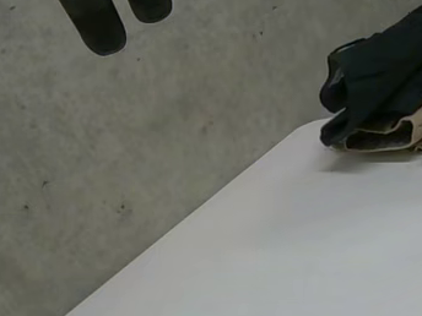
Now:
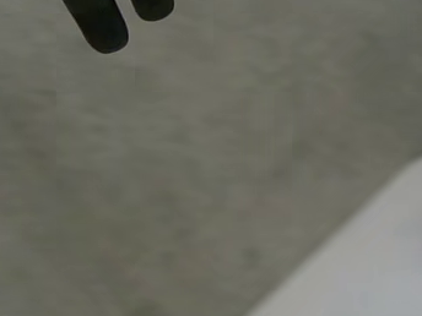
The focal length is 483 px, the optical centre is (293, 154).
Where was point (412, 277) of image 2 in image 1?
[280, 233]
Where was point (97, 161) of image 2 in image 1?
out of view
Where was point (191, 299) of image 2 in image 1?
[54, 255]
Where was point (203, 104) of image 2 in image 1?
[74, 49]
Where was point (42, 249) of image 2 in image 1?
out of view
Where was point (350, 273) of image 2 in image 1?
[223, 230]
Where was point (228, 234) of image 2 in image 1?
[99, 189]
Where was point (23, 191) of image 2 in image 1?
out of view
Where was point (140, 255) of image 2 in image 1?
out of view
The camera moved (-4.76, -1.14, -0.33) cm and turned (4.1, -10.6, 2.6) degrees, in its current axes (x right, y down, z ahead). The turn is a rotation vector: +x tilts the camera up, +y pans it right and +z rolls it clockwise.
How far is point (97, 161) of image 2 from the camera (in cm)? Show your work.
In image 1: out of view, so can't triangulate
Estimated depth ≈ 64.7 cm
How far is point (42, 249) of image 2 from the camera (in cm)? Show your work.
In image 1: out of view, so can't triangulate
Estimated depth ≈ 59.1 cm
